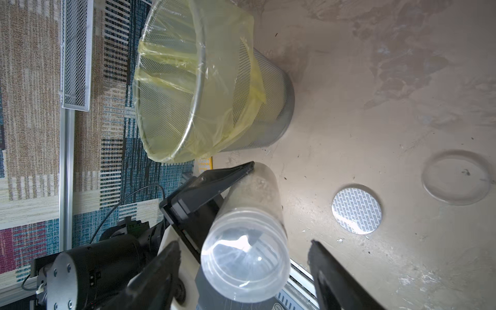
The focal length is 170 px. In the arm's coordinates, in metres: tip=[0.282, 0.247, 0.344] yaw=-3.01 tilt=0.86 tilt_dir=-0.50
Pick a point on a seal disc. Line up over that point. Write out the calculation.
Seal disc: at (356, 209)
Going straight down, the gripper lands at: (261, 244)
Gap right in the picture ≈ -0.011 m, ignoring height (the point only appears right of the landing spot because of the viewpoint)
Gap up in the picture ≈ -0.049 m, ignoring height (the point only appears above the landing spot because of the viewpoint)
Picture right, in the arm's axes = (cos(yaw), sin(yaw)) = (cos(-3.01), sin(-3.01)) = (-0.991, -0.131)
Picture up, in the arm's axes = (-sin(yaw), cos(yaw)) = (0.131, -0.991)
Move = gap right × picture right + gap up × picture up = -0.011 × (-0.991, -0.131) + (-0.049) × (0.131, -0.991) = (0.004, 0.050) m
Target = tip + move = (0.282, 0.247) + (0.004, 0.050) = (0.286, 0.297) m
Length of the move = √(0.004² + 0.050²) = 0.050 m
Already lined up (within 0.02 m)? 0.050 ≥ 0.02, so no
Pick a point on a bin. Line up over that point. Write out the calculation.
Bin: at (268, 112)
Going straight down, the gripper lands at: (261, 244)
Gap right in the picture ≈ -0.147 m, ignoring height (the point only appears right of the landing spot because of the viewpoint)
Gap up in the picture ≈ 0.129 m
Picture right, in the arm's axes = (cos(yaw), sin(yaw)) = (cos(-3.01), sin(-3.01)) = (-0.991, -0.131)
Picture up, in the arm's axes = (-sin(yaw), cos(yaw)) = (0.131, -0.991)
Move = gap right × picture right + gap up × picture up = -0.147 × (-0.991, -0.131) + 0.129 × (0.131, -0.991) = (0.163, -0.109) m
Target = tip + move = (0.282, 0.247) + (0.163, -0.109) = (0.445, 0.138) m
Length of the move = √(0.163² + (-0.109)²) = 0.196 m
Already lined up (within 0.02 m)? 0.196 ≥ 0.02, so no
